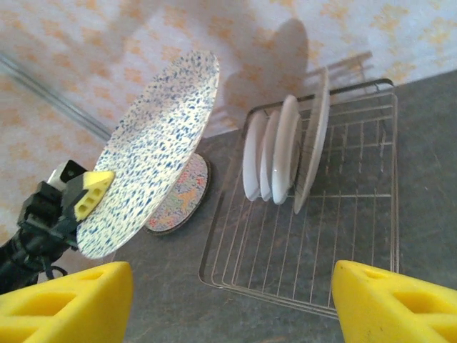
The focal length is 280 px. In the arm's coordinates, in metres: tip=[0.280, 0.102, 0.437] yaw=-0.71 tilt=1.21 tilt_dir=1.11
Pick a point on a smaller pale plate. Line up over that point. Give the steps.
Smaller pale plate: at (267, 155)
Spot straight below the gripper: below the image
Offset right in the image ≈ -0.091 m
Offset up in the image ≈ 0.292 m
Image right, in the arm's axes = (cos(yaw), sin(yaw)) = (cos(-0.71), sin(-0.71)) = (0.758, -0.652)
Image up, in the arm's axes = (-sin(yaw), cos(yaw)) = (0.652, 0.758)
Move = offset right × image right + offset up × image up = -0.091 × (0.758, -0.652) + 0.292 × (0.652, 0.758) = (0.121, 0.281) m
Goal = tip + move = (0.280, 0.102) + (0.121, 0.281) = (0.401, 0.383) m
Distance to move = √(0.121² + 0.281²) = 0.306 m
Lined up to begin with (within 0.02 m)? 0.306 ≥ 0.02, so no
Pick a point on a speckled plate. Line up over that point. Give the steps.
Speckled plate: at (153, 143)
Spot straight below the gripper: below the image
Offset right in the image ≈ -0.137 m
Offset up in the image ≈ 0.181 m
Image right, in the arm's axes = (cos(yaw), sin(yaw)) = (cos(-0.71), sin(-0.71)) = (0.758, -0.652)
Image up, in the arm's axes = (-sin(yaw), cos(yaw)) = (0.652, 0.758)
Move = offset right × image right + offset up × image up = -0.137 × (0.758, -0.652) + 0.181 × (0.652, 0.758) = (0.014, 0.227) m
Goal = tip + move = (0.280, 0.102) + (0.014, 0.227) = (0.294, 0.329) m
Distance to move = √(0.014² + 0.227²) = 0.227 m
Lined up to begin with (within 0.02 m)? 0.227 ≥ 0.02, so no
